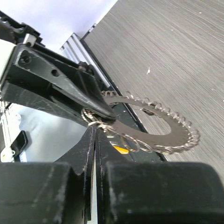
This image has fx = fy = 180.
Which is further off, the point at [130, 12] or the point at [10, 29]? the point at [130, 12]
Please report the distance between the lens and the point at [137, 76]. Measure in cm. ~52.9 cm
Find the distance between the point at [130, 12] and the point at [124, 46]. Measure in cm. ~12.4 cm
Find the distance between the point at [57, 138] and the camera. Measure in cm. ~64.6 cm
